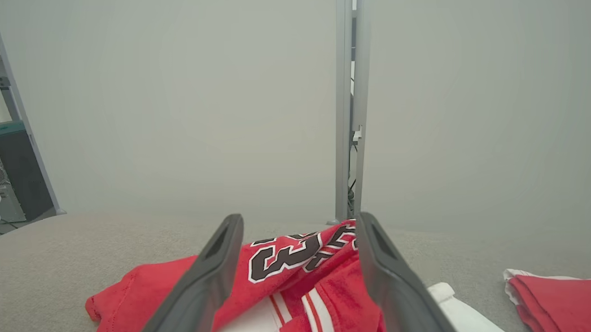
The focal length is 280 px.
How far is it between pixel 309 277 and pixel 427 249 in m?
0.233

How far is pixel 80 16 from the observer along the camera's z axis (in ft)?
2.464

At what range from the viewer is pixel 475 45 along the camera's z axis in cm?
61.3

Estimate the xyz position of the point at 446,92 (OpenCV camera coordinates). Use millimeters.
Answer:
(340, -166, 647)

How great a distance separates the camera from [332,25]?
2.157 ft

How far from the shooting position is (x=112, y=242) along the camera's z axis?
433mm

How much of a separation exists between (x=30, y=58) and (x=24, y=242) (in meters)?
0.641

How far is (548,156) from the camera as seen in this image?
0.631 meters

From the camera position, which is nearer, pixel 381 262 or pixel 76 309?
pixel 381 262

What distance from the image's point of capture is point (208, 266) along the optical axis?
76 millimetres

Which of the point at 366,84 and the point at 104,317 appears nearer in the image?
the point at 104,317

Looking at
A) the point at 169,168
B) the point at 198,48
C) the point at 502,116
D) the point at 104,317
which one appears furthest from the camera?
the point at 169,168

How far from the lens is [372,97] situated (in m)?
0.687

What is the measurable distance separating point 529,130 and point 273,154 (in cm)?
60.2

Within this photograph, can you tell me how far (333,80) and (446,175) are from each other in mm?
365

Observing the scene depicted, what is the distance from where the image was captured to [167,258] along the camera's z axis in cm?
37.3

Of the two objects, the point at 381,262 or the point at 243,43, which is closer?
the point at 381,262

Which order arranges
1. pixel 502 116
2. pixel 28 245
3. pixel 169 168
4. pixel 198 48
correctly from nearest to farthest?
pixel 28 245 → pixel 502 116 → pixel 198 48 → pixel 169 168

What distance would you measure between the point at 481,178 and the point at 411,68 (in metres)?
0.316

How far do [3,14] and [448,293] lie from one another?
1.246 meters

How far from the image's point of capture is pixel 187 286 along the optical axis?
2.73 inches

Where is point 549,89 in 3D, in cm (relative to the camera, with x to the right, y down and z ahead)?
(54.3, -16.5, 60.0)

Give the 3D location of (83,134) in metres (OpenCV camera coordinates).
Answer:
(-0.645, -0.094, 0.849)
